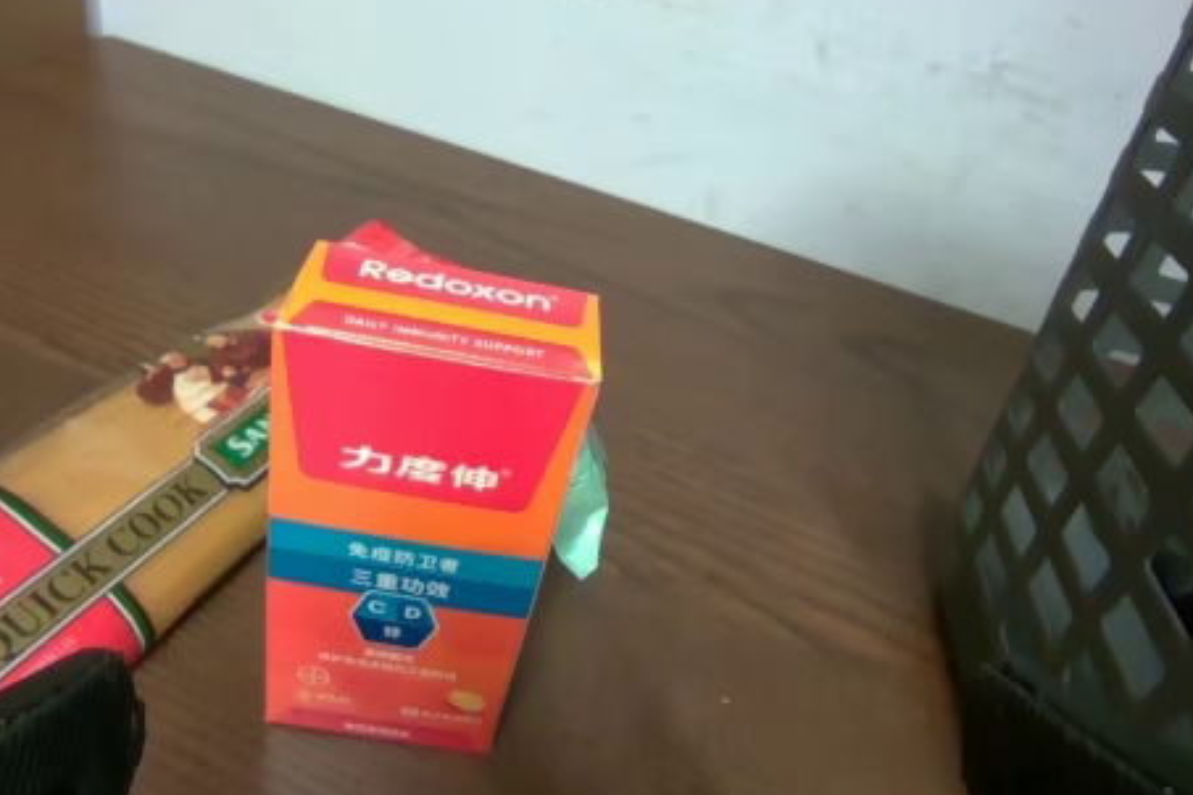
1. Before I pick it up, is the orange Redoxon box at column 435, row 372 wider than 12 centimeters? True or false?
false
